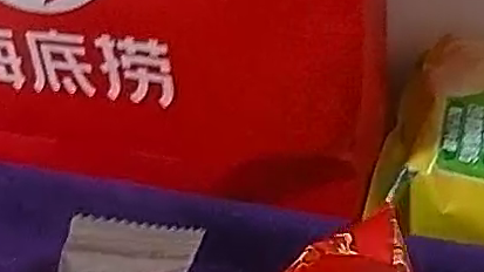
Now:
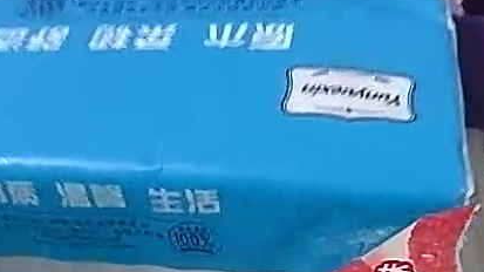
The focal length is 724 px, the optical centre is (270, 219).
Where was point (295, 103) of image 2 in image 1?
out of view
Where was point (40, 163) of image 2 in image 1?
out of view
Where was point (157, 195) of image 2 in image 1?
out of view
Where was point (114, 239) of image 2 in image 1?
out of view
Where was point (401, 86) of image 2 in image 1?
out of view
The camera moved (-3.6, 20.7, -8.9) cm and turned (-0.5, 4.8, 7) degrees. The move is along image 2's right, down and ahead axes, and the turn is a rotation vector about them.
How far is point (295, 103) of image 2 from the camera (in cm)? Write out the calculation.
Match in image 1: out of view, so can't triangulate
Estimated depth ≈ 14.8 cm
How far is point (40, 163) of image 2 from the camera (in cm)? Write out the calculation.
Match in image 1: out of view, so can't triangulate
Estimated depth ≈ 14.6 cm
